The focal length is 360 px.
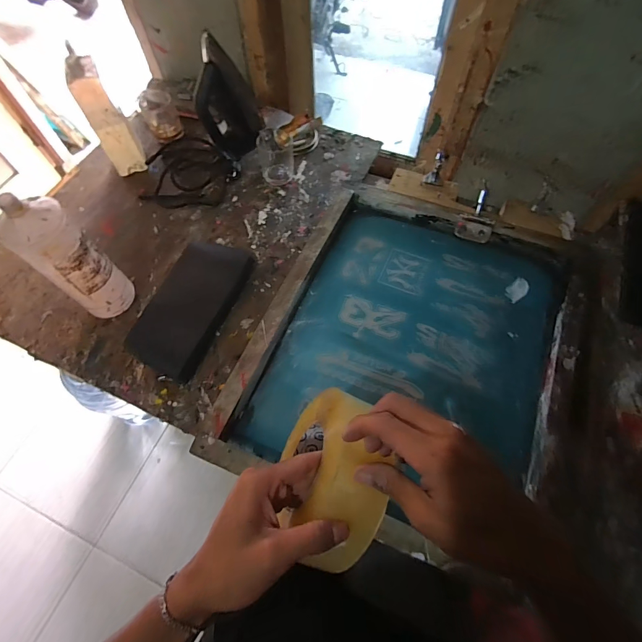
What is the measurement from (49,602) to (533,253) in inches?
53.50

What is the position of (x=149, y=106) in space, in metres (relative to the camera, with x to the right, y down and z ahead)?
(-0.375, -0.468, 0.781)

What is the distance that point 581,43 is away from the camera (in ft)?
1.764

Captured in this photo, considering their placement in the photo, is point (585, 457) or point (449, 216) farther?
point (449, 216)

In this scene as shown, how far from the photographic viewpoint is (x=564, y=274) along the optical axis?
0.603m

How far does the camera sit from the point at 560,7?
0.515m

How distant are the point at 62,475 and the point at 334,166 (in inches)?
45.44

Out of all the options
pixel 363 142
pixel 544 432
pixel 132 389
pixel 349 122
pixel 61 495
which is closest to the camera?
pixel 544 432

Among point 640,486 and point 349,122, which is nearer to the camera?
point 640,486

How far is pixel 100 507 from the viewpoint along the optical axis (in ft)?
3.303

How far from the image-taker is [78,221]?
70.2 centimetres

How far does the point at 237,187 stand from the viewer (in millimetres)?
744

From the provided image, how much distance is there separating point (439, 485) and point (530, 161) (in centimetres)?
72.1

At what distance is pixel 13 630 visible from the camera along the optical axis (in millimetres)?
853

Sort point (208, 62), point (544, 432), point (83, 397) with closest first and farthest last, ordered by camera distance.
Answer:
point (544, 432) < point (208, 62) < point (83, 397)

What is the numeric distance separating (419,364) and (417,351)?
0.073ft

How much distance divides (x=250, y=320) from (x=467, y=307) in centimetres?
37.4

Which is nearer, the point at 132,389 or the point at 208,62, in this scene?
the point at 132,389

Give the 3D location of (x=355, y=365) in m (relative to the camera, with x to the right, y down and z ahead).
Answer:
(0.055, 0.072, 0.572)

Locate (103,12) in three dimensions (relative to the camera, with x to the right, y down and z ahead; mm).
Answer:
(-1237, -1754, 2032)

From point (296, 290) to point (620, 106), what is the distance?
0.601 metres

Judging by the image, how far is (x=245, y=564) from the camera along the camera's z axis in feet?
0.785

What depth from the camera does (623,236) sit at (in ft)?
2.176
